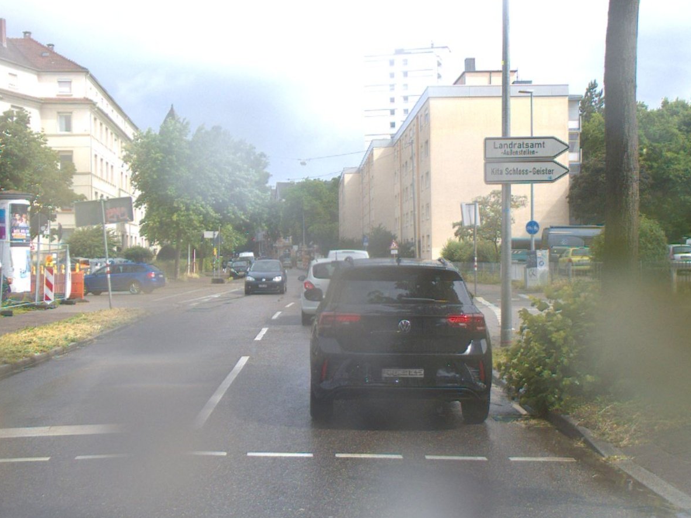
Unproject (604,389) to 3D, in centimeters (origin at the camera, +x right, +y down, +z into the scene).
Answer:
(255, 123, 934)

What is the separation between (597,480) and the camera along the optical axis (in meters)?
9.40

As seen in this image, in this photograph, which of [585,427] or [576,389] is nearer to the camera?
[585,427]

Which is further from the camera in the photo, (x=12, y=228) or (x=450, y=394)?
(x=12, y=228)

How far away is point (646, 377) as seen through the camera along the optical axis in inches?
359

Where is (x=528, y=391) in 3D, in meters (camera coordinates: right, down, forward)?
(1.93, 1.33, 9.98)

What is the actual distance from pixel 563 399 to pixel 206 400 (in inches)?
152

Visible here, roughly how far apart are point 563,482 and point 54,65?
74.4 metres

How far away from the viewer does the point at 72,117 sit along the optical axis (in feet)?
251

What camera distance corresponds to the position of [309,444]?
330 inches

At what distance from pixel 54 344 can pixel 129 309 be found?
10.3 meters

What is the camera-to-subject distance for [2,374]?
13.8 m

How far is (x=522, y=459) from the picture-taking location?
8.51 meters

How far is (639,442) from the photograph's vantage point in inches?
310

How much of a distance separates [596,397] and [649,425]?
1.19m

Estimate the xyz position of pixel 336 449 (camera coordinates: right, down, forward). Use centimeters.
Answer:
(-8, 166, 861)

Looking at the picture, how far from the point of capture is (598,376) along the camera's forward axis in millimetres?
9119

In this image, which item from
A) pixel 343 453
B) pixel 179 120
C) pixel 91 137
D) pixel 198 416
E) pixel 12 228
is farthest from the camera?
pixel 91 137

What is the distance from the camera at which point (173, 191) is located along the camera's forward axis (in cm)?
6342

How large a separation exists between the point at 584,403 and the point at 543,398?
0.58 m

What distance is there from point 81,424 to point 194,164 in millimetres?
55782

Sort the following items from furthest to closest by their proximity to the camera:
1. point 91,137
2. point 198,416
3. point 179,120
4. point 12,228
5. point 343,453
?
1. point 91,137
2. point 179,120
3. point 12,228
4. point 198,416
5. point 343,453

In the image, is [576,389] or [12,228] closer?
[576,389]
